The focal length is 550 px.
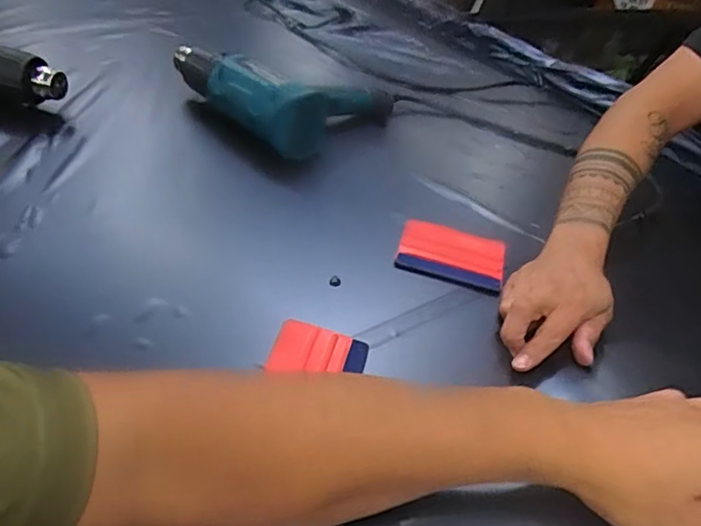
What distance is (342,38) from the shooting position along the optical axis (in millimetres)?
1047

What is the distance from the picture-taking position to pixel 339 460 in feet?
0.953

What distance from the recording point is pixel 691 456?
0.963ft

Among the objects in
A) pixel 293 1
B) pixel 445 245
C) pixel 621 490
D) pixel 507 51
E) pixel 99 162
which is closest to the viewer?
pixel 621 490

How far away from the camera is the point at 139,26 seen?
3.107ft

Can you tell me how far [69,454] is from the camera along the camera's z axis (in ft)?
0.792

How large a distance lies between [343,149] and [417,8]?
65.0 cm

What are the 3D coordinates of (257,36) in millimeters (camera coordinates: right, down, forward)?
(-178, -433, 1040)

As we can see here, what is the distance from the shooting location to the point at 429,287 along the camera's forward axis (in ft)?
1.656

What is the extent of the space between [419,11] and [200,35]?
1.509 feet

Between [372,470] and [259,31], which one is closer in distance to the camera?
[372,470]

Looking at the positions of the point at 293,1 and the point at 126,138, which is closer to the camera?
the point at 126,138

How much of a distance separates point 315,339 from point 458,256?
17.6cm

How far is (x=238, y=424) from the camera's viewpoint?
0.279 meters

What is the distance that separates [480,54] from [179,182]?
694 mm

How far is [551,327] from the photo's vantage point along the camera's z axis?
45.0 cm

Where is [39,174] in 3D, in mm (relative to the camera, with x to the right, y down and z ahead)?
(-337, -96, 579)

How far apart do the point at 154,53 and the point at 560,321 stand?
707 millimetres

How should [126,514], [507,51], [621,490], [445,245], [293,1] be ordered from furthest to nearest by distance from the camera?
[293,1] > [507,51] > [445,245] > [621,490] > [126,514]

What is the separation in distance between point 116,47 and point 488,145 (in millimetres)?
595

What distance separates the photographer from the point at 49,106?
666 mm

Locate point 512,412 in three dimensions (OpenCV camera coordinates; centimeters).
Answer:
(9.1, 8.4, 31.4)

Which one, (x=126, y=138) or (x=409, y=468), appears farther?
(x=126, y=138)
